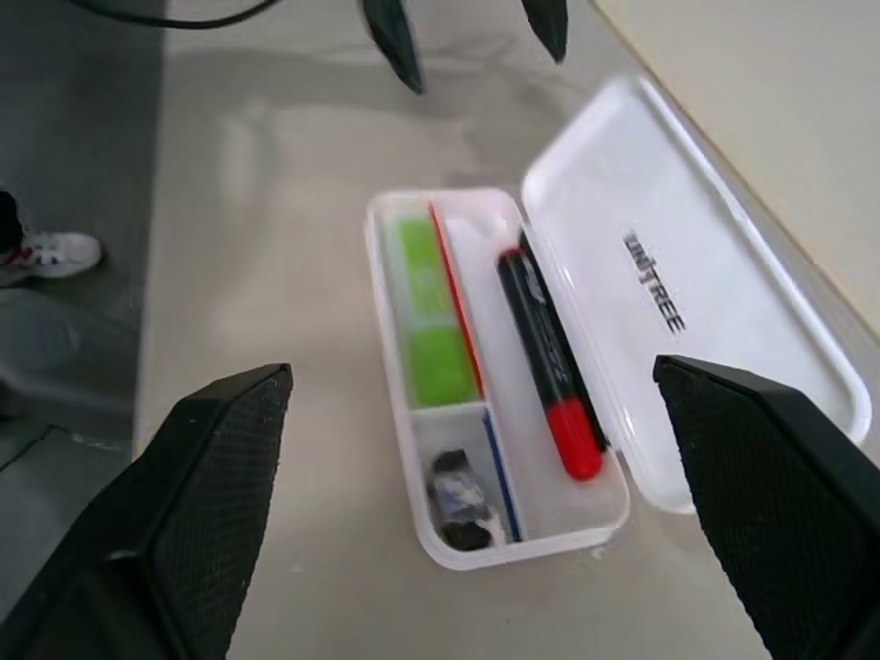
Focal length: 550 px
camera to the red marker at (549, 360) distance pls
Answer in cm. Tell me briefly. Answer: 25.9 cm.
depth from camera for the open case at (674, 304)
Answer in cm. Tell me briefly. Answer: Maybe 23.2 cm.
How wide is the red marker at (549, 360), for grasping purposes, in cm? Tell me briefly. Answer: Maybe 1.6 cm.
